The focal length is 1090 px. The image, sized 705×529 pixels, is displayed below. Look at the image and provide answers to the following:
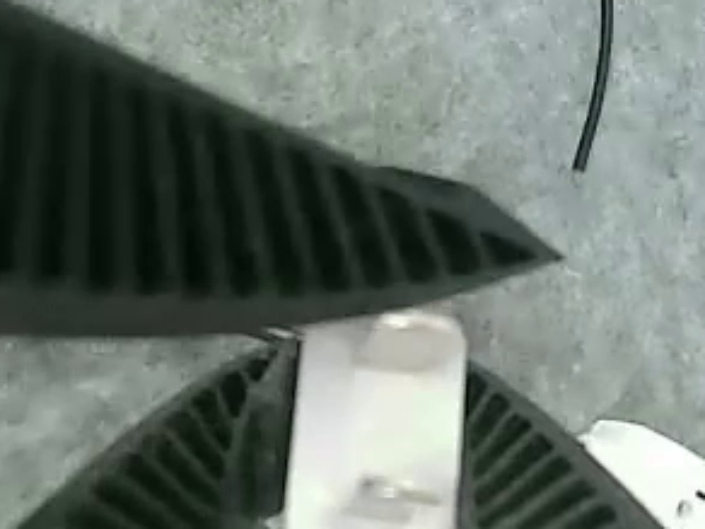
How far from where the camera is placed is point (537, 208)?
0.30 metres

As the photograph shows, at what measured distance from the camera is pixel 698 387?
309 mm

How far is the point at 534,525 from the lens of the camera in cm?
9.8

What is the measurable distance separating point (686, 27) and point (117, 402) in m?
0.19

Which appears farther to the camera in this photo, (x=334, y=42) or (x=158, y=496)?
(x=334, y=42)

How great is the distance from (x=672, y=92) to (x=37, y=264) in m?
0.27

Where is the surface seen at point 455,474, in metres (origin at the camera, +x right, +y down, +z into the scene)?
(0.010, 0.020, 0.103)

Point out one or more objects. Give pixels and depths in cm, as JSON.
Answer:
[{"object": "small white two-prong plug", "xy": [370, 464], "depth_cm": 10.2}]

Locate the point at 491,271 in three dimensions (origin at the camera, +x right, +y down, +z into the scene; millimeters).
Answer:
(12, 1, 93)

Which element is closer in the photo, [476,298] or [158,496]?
[158,496]

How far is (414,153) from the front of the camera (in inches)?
11.26

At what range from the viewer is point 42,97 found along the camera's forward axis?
0.234 feet

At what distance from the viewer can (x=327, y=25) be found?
28.1 cm

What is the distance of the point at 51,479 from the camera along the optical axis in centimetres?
25.7

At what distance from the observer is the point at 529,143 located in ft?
0.97

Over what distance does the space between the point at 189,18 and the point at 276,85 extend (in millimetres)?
27

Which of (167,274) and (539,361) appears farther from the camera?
(539,361)

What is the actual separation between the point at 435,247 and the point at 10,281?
0.04 m
